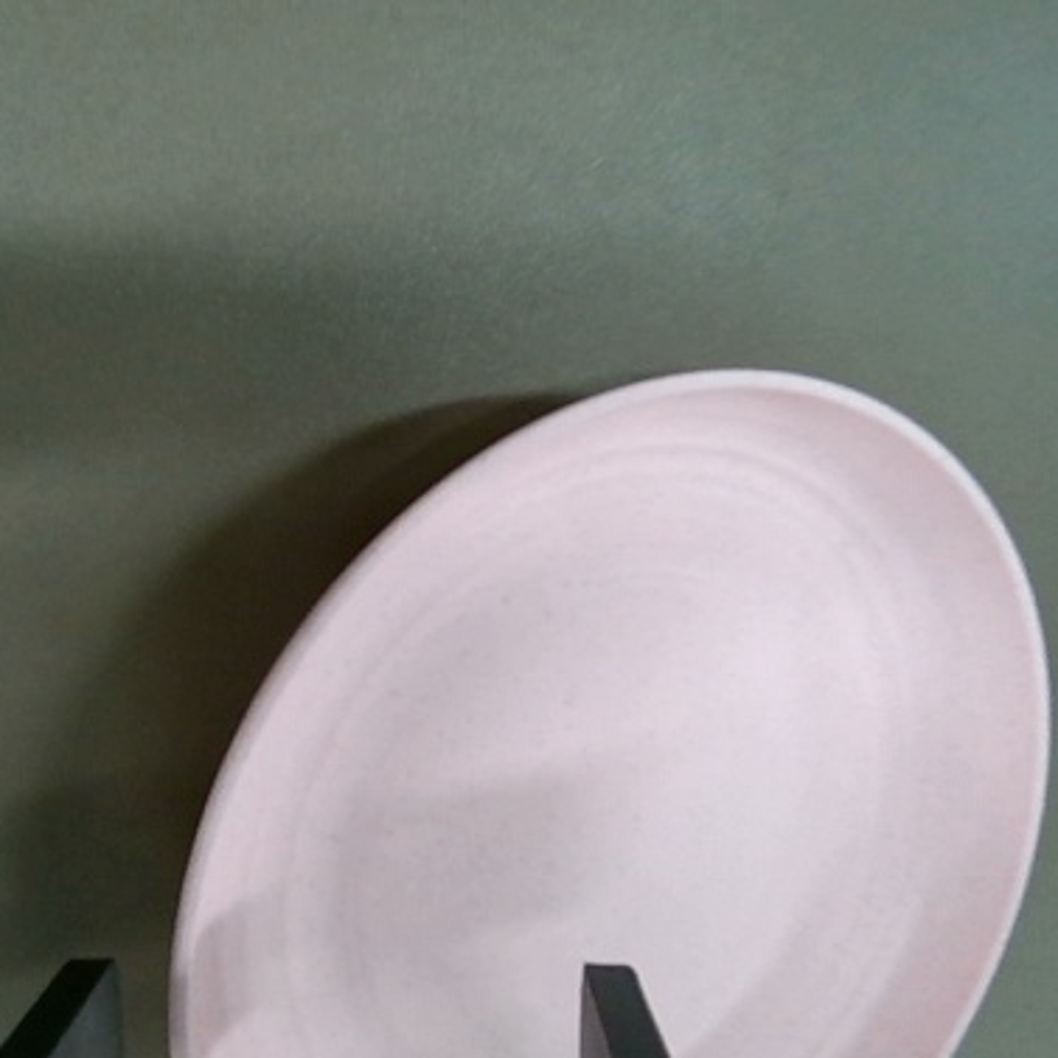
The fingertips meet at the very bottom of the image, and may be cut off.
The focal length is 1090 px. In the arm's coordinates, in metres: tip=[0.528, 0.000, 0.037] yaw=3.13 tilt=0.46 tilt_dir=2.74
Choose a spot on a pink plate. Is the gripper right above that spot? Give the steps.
Pink plate: pixel (677, 697)
Where the gripper would land: (279, 947)
Error right in the image ≈ 0.089 m
Error up in the image ≈ 0.032 m
Image right, in the arm's axes = (cos(yaw), sin(yaw)) = (cos(3.13), sin(3.13)) = (-1.000, 0.012)
Image up, in the arm's axes = (-sin(yaw), cos(yaw)) = (-0.012, -1.000)
Move = error right × image right + error up × image up = 0.089 × (-1.000, 0.012) + 0.032 × (-0.012, -1.000) = (-0.089, -0.031) m
Target = tip + move = (0.528, 0.000) + (-0.089, -0.031) = (0.439, -0.031) m
Distance to move = √((-0.089)² + (-0.031)²) = 0.094 m
Lined up (within 0.02 m)? 0.094 ≥ 0.02, so no
